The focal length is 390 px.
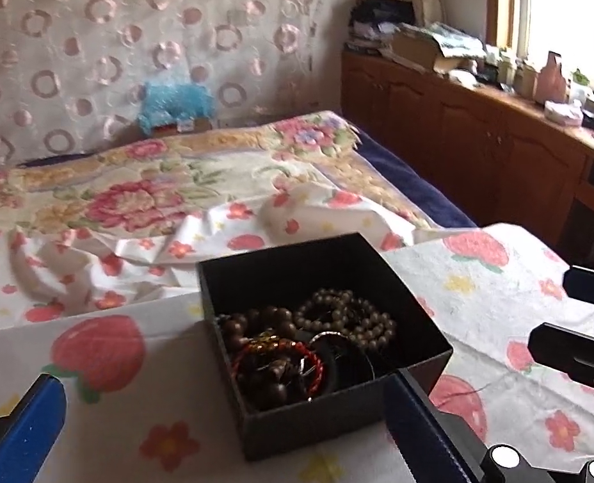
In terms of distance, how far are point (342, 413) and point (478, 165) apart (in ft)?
4.90

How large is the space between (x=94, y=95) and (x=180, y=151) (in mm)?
846

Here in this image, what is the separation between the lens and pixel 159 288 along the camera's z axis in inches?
22.25

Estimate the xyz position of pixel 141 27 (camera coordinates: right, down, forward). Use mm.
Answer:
(-701, -1060, 1604)

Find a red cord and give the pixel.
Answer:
[276, 361]

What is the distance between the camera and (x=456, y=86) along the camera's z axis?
1453 millimetres

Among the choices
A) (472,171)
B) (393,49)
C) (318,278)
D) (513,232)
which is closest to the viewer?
(318,278)

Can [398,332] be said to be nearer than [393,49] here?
Yes

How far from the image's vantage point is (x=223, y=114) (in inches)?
78.39

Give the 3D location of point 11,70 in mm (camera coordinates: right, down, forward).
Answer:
(-1304, -860, 1383)

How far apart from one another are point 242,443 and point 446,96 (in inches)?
65.04

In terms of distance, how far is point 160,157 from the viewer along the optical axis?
1.20m

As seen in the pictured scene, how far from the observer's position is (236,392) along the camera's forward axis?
0.18 meters

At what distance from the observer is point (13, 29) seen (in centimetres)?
128.5

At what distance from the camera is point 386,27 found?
72.23 inches

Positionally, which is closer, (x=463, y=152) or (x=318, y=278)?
(x=318, y=278)

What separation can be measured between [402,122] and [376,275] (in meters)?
1.72

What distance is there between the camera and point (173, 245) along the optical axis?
0.80 m
